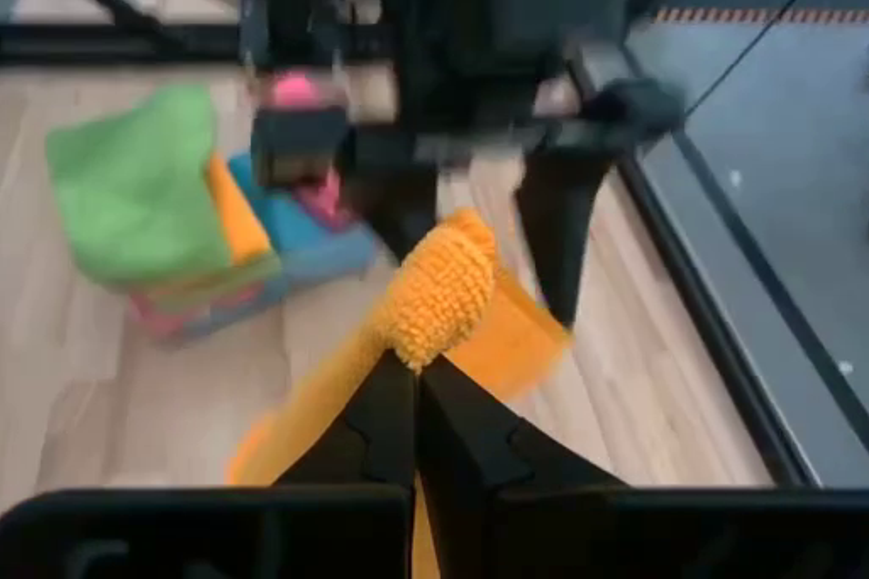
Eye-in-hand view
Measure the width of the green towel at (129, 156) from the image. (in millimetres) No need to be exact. 103 mm.
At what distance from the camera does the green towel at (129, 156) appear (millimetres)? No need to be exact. 402 mm.
